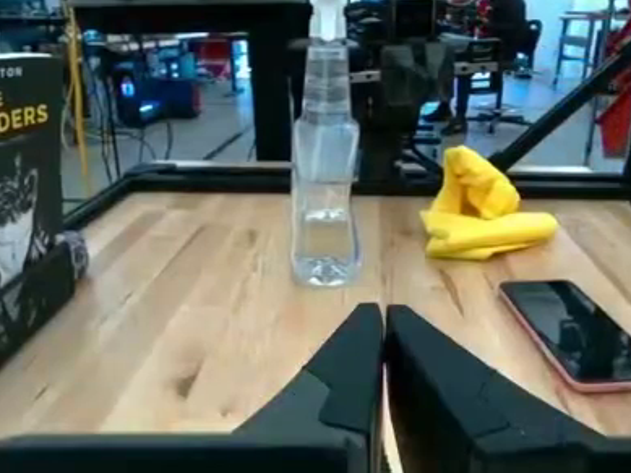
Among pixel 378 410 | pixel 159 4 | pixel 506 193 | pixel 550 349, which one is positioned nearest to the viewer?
pixel 378 410

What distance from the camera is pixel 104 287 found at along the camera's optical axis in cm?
51.2

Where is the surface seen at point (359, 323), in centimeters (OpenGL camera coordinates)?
(0.8, -1.6, -9.5)

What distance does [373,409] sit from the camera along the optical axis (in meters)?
0.064

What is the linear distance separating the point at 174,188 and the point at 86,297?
318mm

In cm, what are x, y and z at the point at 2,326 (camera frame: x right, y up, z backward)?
(-23.0, -6.6, -39.4)

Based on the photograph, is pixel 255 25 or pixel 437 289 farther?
pixel 255 25

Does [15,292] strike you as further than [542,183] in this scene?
No

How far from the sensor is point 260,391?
0.366 meters

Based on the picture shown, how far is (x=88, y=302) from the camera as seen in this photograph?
0.486 m

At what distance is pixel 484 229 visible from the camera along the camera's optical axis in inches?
21.24

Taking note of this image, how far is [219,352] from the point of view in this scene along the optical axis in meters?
0.411

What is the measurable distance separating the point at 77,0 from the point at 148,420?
3.097 ft

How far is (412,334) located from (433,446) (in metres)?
0.021

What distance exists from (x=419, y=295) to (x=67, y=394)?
298 millimetres

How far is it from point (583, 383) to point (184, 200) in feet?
1.851

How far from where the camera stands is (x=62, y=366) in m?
0.397

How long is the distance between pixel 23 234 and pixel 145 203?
332 millimetres

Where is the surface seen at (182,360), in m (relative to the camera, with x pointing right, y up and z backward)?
(-0.100, -0.094, -0.400)

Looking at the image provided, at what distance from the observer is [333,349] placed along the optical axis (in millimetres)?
82

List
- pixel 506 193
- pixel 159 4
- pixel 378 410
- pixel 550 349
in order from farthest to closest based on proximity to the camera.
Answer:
pixel 159 4 → pixel 506 193 → pixel 550 349 → pixel 378 410

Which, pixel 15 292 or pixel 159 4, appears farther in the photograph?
pixel 159 4

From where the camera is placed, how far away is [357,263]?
530 mm
